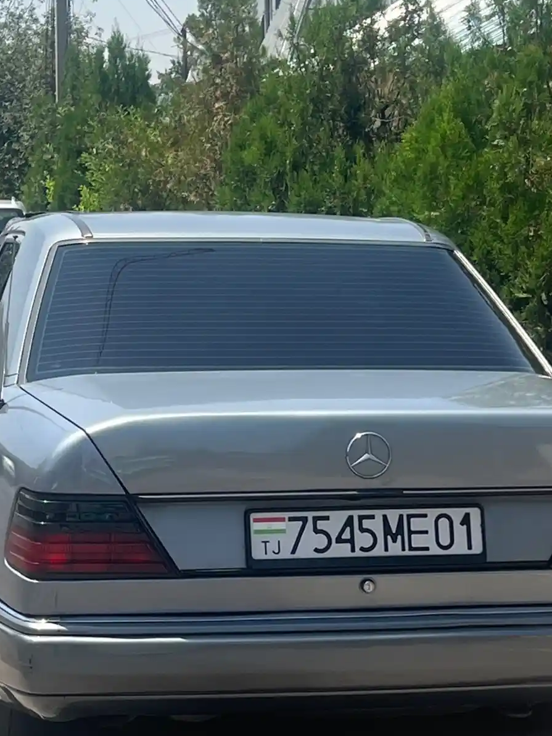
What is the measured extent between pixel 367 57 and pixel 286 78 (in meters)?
0.66

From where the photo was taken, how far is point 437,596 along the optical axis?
13.7ft

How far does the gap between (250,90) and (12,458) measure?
14.0m

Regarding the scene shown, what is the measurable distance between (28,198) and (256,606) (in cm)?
2941

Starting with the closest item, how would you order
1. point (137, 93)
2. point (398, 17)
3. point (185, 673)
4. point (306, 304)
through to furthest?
1. point (185, 673)
2. point (306, 304)
3. point (398, 17)
4. point (137, 93)

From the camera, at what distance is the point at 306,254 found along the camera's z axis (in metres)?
5.19

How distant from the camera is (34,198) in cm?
3195

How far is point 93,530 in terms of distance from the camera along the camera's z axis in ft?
13.2

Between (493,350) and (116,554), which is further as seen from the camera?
(493,350)

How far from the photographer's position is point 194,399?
4.24 metres

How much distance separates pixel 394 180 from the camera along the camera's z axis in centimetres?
990

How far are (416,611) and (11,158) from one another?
40314mm

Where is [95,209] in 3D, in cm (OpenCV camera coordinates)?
(-255, -224, 2427)

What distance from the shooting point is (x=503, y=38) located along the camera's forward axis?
9.68 metres

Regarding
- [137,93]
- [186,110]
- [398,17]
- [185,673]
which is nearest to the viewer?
[185,673]

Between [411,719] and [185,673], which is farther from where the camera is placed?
[411,719]

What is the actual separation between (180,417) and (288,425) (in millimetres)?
259

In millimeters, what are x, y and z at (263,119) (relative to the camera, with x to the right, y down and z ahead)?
(-103, -1960, 13584)

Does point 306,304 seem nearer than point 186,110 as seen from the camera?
Yes

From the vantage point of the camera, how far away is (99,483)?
4.02m

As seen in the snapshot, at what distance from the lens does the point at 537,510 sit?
168 inches

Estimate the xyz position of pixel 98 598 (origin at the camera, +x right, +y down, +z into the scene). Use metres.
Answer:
(-0.42, 0.54, 4.03)

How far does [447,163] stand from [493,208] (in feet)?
2.73
